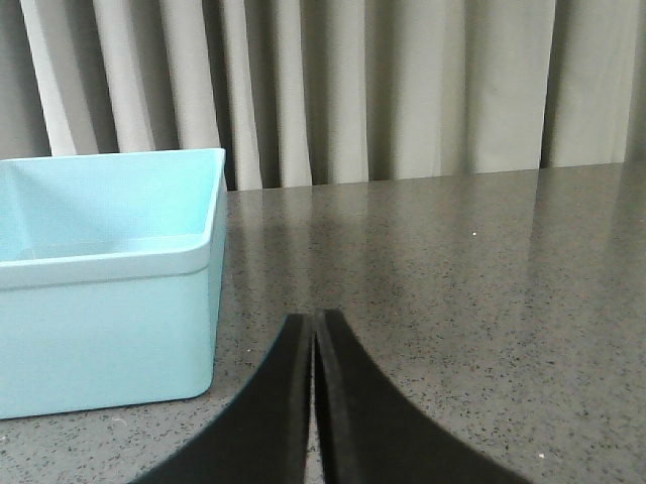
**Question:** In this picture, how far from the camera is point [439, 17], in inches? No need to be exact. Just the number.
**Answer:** 27

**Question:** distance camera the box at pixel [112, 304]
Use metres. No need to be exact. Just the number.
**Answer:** 0.27

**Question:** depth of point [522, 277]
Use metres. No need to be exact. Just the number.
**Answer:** 0.45

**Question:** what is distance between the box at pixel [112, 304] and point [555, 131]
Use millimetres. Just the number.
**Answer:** 728

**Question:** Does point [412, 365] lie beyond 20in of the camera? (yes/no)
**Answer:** no

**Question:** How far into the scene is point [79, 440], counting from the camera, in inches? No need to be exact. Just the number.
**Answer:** 11

